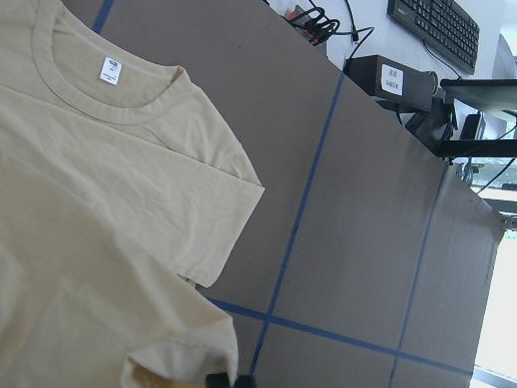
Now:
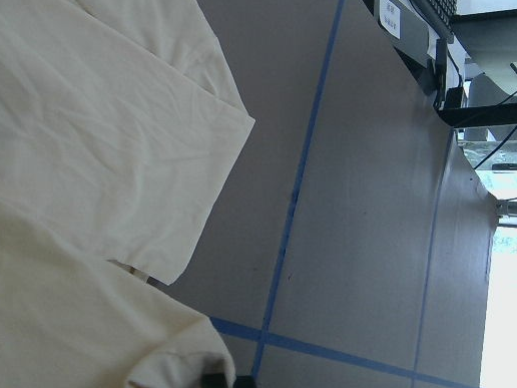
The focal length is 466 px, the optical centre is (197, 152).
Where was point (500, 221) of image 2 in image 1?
[505, 234]
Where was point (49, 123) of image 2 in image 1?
[149, 208]
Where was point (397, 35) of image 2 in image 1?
[398, 92]
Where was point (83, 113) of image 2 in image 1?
[165, 201]
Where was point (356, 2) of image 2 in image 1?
[351, 88]
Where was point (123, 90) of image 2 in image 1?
[185, 185]
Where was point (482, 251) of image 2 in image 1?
[483, 259]
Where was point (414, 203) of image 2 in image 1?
[403, 225]
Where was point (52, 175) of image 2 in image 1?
[150, 234]
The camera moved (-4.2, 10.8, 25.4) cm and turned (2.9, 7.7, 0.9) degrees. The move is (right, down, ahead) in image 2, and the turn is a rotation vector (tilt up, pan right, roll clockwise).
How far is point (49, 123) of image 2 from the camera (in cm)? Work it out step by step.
In image 1: (149, 208)
Lens distortion: small
Corrected for the turn = (149, 208) rotated by (-2.9, -7.7, -0.9) degrees = (85, 235)
Shift in y = 235 - 123 = 112 px
Pixels from centre = 235 - 152 = 83 px
Depth = (focal length * move down - pixels from centre * move ahead) / shift = (466 * 10.8 - 83 * 25.4) / 112 = (5032.8 - 2108.2) / 112 = 2924.6 / 112 = 26.1 cm
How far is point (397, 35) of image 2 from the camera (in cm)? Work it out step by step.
In image 1: (398, 92)
Lens distortion: small
Corrected for the turn = (398, 92) rotated by (-2.9, -7.7, -0.9) degrees = (326, 116)
Shift in y = 116 - 35 = 81 px
Pixels from centre = 116 - 152 = -36 px
Depth = (focal length * move down - pixels from centre * move ahead) / shift = (466 * 10.8 - (-36) * 25.4) / 81 = (5032.8 - (-914.4)) / 81 = 5947.2 / 81 = 73.4 cm
